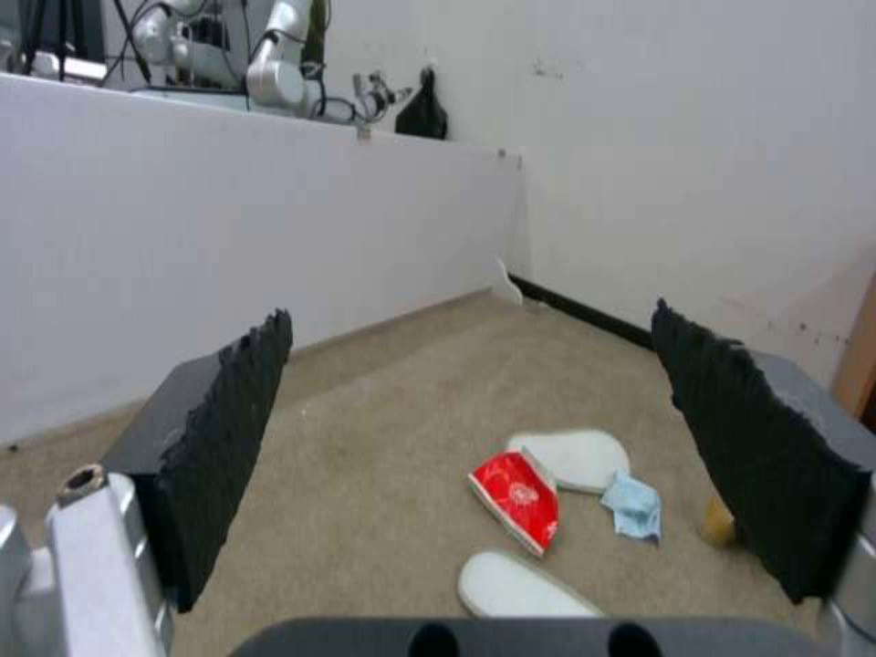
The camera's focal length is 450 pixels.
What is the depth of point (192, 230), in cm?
80.4
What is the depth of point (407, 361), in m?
1.163
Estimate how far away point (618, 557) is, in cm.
72.1
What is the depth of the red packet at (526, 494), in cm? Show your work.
Actual size ≈ 10.6 cm
Edge pixels: (500, 520), (549, 473)
Size in pixels = √((549 - 500)² + (520 - 473)²) = 68 px
Distance = focal length × actual size / size in pixels = 450 × 10.6 / 68 = 70.1 cm
